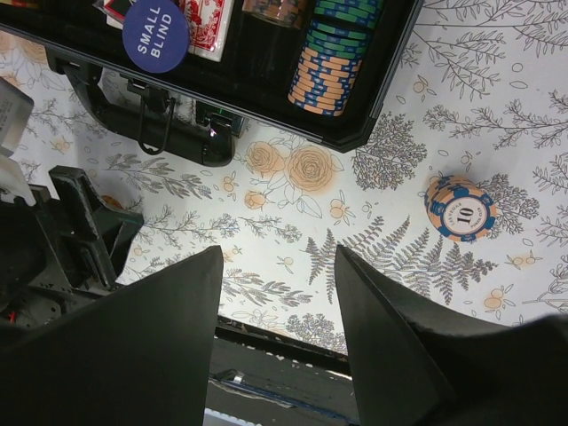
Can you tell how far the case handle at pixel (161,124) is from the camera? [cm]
28.0 cm
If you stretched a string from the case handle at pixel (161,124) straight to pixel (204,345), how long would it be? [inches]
8.5 in
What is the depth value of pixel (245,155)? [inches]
11.6 in
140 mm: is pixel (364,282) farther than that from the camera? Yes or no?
no
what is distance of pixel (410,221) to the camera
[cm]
28.6 cm
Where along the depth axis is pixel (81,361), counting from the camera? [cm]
4.9 cm
